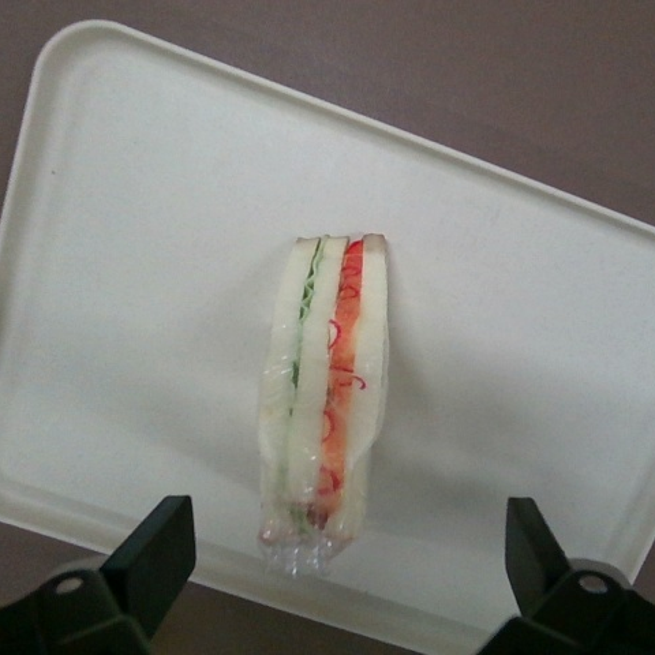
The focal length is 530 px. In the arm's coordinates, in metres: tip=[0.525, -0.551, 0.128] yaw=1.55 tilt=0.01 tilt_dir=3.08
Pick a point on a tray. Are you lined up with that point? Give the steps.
Tray: at (571, 340)
Where the gripper would land: (362, 452)
Gap right in the image ≈ 0.107 m
Gap up in the image ≈ 0.030 m
Image right, in the arm's axes = (cos(yaw), sin(yaw)) = (cos(1.55), sin(1.55)) = (0.021, 1.000)
Image up, in the arm's axes = (-sin(yaw), cos(yaw)) = (-1.000, 0.021)
Move = gap right * image right + gap up * image up = 0.107 * (0.021, 1.000) + 0.030 * (-1.000, 0.021) = (-0.028, 0.108) m
Target = tip + move = (0.525, -0.551) + (-0.028, 0.108) = (0.497, -0.443) m
Distance to move = sqrt((-0.028)^2 + 0.108^2) = 0.112 m
Lined up (within 0.02 m)? 0.112 >= 0.02, so no
